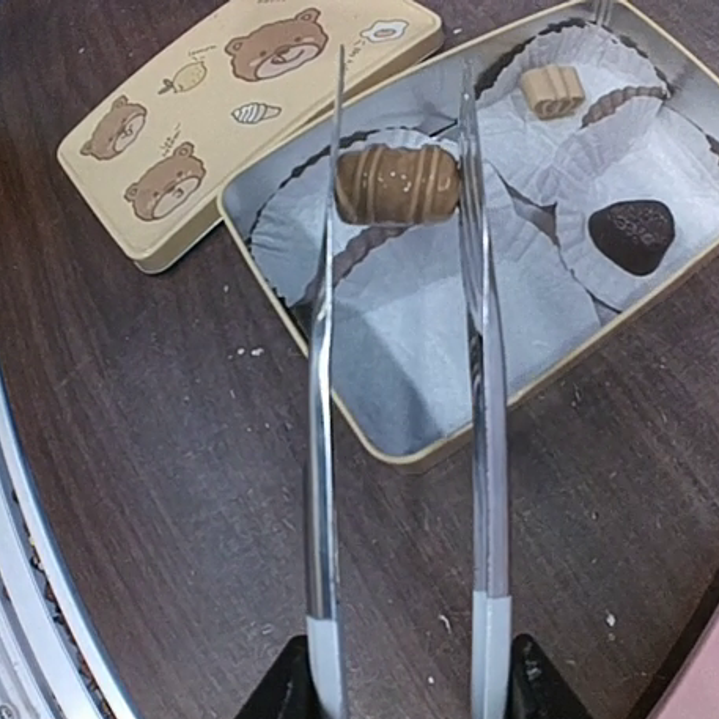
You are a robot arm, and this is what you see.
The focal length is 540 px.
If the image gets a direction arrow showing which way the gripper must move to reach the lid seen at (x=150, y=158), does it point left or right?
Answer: left
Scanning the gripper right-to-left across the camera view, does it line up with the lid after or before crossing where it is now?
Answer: after
